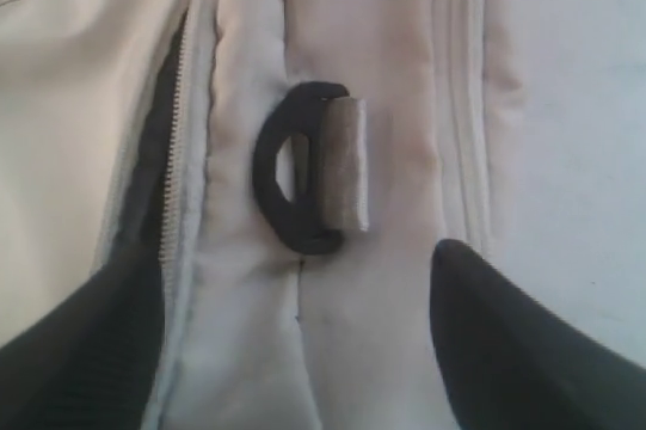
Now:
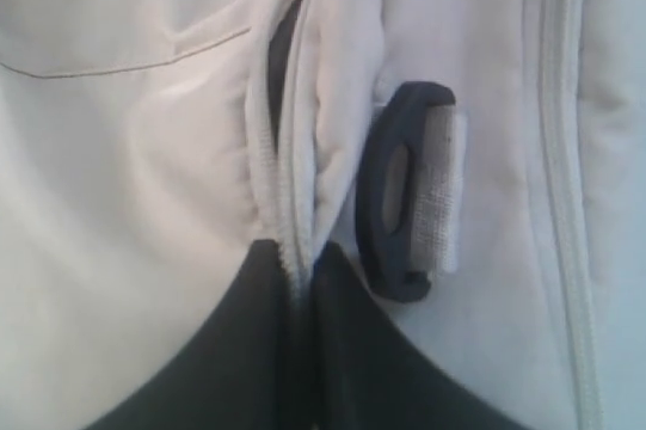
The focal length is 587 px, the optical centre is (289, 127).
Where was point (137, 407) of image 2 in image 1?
on the gripper
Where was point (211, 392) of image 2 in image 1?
on the gripper
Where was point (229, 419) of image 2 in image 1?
on the gripper
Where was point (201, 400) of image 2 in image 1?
on the gripper
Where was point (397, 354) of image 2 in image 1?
on the gripper
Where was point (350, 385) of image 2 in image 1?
on the gripper
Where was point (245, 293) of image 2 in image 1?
on the gripper
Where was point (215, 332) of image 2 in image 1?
on the gripper
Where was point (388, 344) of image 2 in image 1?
on the gripper
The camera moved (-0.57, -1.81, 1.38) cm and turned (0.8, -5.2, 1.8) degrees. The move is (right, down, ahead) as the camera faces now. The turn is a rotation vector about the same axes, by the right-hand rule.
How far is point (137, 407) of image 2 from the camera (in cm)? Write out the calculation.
In image 1: it moves with the camera, so can't triangulate
Depth ≈ 6.6 cm
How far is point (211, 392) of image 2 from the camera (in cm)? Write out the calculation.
In image 1: it moves with the camera, so can't triangulate
Depth ≈ 6.8 cm
